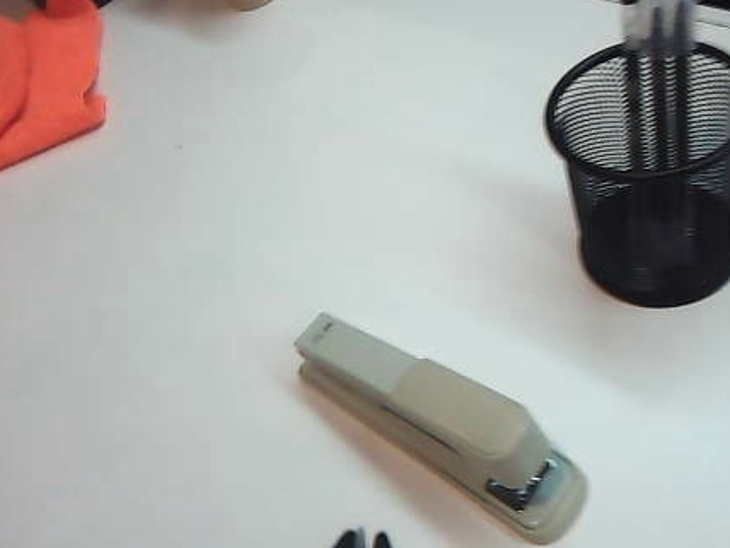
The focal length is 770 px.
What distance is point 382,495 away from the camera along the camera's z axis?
14.37 inches

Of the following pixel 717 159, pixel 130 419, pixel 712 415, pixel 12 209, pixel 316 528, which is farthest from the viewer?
pixel 12 209

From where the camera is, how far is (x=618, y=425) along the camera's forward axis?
346mm

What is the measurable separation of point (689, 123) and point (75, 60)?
554 millimetres

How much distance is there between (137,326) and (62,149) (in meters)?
0.227

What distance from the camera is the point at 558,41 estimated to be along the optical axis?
1.730ft

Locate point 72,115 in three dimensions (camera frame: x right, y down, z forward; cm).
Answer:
(-22.8, -12.5, 63.3)

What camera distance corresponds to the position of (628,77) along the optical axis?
35.2 cm

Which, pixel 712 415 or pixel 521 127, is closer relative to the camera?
pixel 712 415

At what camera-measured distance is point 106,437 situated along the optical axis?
1.457ft

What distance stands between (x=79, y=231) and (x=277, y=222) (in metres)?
0.157

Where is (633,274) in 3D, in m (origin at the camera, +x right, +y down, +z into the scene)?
(0.131, 0.000, 0.370)

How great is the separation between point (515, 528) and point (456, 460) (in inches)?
1.57

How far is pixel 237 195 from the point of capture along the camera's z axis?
0.537 m

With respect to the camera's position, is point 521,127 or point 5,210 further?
point 5,210

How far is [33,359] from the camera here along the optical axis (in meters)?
0.503

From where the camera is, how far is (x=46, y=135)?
0.638 metres

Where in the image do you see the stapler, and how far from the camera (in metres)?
(439, 422), 0.319 metres
